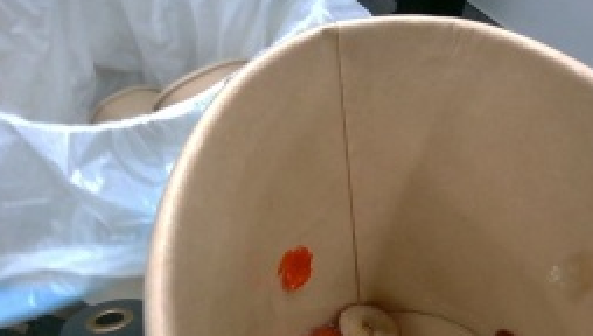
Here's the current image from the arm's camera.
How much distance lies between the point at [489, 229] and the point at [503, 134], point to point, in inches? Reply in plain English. approx 1.0 in
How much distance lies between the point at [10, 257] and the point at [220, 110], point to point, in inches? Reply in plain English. approx 7.5 in
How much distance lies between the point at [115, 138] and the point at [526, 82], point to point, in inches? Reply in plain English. approx 6.5 in
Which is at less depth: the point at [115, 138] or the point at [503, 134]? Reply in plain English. That's the point at [503, 134].
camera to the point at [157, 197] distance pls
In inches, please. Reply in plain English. 8.5 in, roughly.
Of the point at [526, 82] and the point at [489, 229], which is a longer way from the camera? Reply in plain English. Looks like the point at [489, 229].
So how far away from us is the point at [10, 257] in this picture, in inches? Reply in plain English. It's about 8.9 in away.
